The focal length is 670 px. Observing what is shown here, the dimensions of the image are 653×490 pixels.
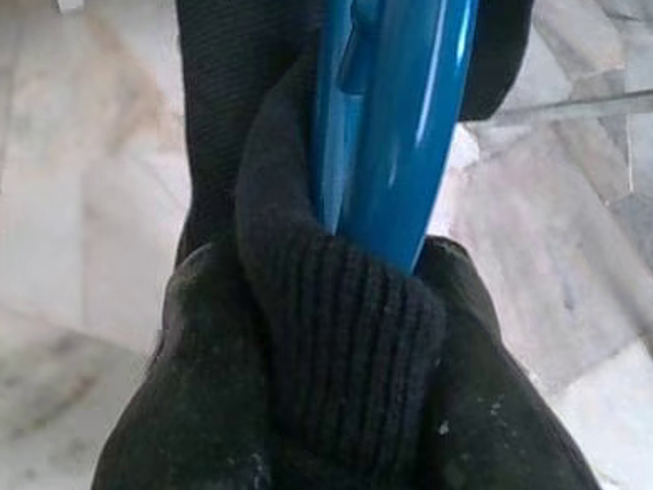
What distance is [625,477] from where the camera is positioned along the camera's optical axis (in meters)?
0.821

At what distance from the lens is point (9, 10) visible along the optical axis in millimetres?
966

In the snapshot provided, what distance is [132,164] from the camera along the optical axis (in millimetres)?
895

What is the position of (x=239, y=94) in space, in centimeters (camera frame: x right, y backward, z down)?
(-1.5, -11.4, -2.6)

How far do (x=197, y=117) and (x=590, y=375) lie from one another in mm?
851

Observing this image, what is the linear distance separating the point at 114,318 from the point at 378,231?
0.789 metres

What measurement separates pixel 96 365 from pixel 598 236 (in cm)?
69.7

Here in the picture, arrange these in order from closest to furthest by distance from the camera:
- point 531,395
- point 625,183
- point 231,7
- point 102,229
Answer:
point 531,395 → point 231,7 → point 102,229 → point 625,183

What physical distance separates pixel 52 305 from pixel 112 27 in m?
0.449

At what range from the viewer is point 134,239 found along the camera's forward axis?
85.0 cm

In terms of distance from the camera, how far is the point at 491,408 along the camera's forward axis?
2.28 inches

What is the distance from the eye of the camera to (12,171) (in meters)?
0.858

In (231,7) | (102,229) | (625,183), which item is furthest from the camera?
(625,183)

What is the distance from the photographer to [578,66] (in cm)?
111.7

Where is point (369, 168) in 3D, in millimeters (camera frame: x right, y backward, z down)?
(4, -65, -7)

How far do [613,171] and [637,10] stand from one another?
36.4 centimetres

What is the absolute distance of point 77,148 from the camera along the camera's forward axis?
0.891 metres

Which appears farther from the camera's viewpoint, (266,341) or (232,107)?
(232,107)

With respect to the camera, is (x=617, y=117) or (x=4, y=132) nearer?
(x=4, y=132)

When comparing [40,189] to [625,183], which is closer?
[40,189]

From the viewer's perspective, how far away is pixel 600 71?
1.123 m

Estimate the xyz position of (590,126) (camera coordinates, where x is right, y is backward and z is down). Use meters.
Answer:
(0.398, -1.053, -0.180)
